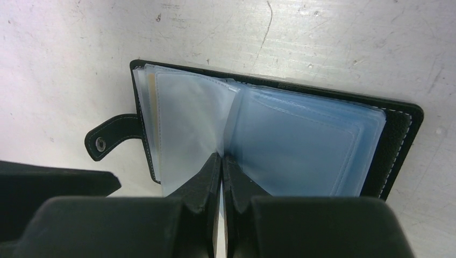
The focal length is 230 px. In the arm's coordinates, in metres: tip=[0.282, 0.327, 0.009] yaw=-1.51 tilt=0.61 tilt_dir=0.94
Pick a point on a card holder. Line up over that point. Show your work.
Card holder: at (403, 113)
Going straight down, the gripper lands at: (224, 153)
Offset right in the image ≈ 0.083 m
Offset up in the image ≈ 0.048 m
Image right, in the arm's axes = (cos(yaw), sin(yaw)) = (cos(-1.51), sin(-1.51)) = (0.061, -0.998)
Image up, in the arm's axes = (-sin(yaw), cos(yaw)) = (0.998, 0.061)
Move = offset right × image right + offset up × image up = 0.083 × (0.061, -0.998) + 0.048 × (0.998, 0.061) = (0.053, -0.080) m
New position = tip + move = (0.282, 0.327) + (0.053, -0.080) = (0.335, 0.247) m
Length of the move = √(0.053² + (-0.080)²) = 0.096 m
Already lined up (within 0.02 m)? 0.096 ≥ 0.02, so no
